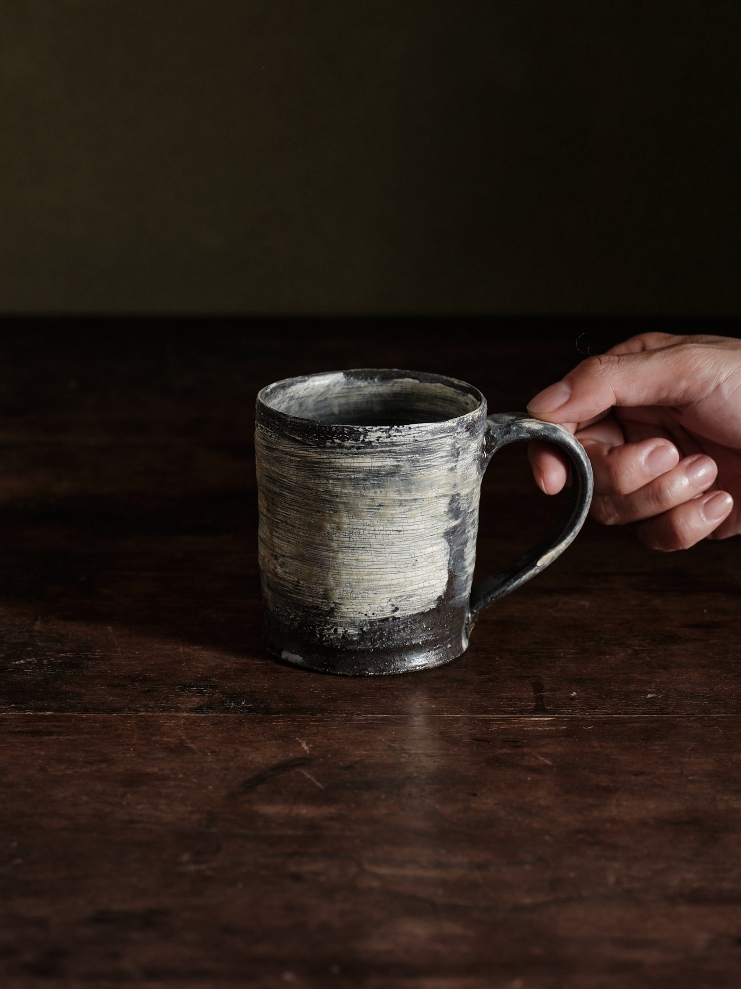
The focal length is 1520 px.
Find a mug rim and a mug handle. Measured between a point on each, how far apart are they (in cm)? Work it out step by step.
Mug rim: at (375, 374), depth: about 58.4 cm
Mug handle: at (565, 525), depth: about 55.7 cm
Difference across the image: about 9.1 cm
Depth difference = 58.4 - 55.7 = 2.7 cm
Total distance = sqrt(difference across the image^2 + depth difference^2) = sqrt(9.1^2 + 2.7^2) = 9.5 cm
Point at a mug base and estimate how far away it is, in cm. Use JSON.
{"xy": [368, 659], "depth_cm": 53.7}
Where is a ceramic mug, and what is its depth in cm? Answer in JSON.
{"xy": [385, 517], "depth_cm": 51.8}
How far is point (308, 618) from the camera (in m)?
0.535
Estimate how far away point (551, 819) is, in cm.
46.3
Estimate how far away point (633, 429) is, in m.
0.695
